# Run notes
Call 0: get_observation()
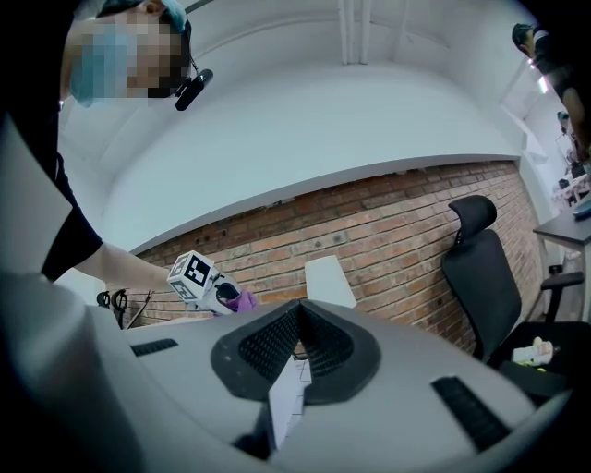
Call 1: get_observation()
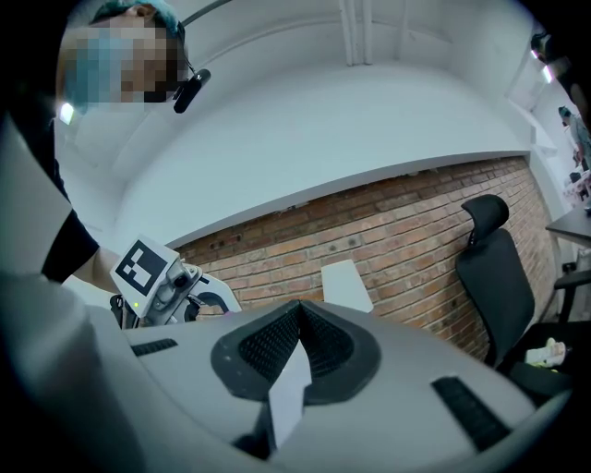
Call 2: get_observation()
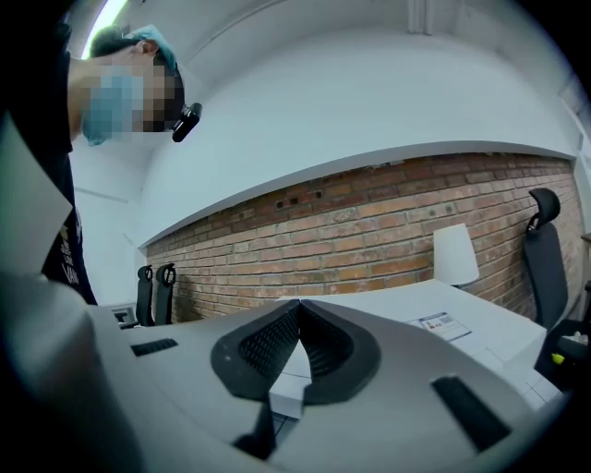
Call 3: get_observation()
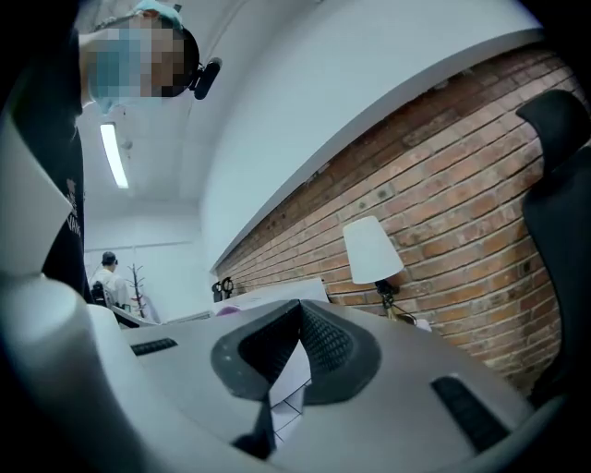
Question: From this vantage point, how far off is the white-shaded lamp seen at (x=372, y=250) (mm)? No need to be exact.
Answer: 349 mm.

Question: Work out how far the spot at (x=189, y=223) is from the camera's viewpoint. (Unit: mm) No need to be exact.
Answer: 2540 mm.

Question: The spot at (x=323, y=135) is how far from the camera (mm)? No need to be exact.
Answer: 441 mm.

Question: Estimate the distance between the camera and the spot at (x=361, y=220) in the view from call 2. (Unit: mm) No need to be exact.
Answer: 530 mm.

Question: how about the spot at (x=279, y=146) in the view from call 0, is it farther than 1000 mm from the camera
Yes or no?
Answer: No.

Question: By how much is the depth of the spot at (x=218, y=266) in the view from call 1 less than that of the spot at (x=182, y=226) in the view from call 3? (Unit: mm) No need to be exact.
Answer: 1737 mm.

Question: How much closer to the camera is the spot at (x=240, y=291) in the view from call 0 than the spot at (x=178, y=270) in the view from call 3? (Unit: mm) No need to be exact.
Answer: 1781 mm.

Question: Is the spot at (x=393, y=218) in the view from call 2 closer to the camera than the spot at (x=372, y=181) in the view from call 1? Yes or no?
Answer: Yes.

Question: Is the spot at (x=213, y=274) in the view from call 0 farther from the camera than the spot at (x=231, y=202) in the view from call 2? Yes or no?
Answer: No.

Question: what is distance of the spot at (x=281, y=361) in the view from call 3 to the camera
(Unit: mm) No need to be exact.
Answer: 79 mm.

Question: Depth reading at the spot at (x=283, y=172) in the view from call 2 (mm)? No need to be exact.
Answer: 514 mm.

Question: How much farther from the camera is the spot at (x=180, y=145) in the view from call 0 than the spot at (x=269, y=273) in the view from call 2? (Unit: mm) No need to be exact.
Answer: 149 mm.

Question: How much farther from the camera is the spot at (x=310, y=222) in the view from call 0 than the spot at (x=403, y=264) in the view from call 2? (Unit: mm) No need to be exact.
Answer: 163 mm.

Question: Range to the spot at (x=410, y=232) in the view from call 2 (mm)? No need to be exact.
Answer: 454 mm.

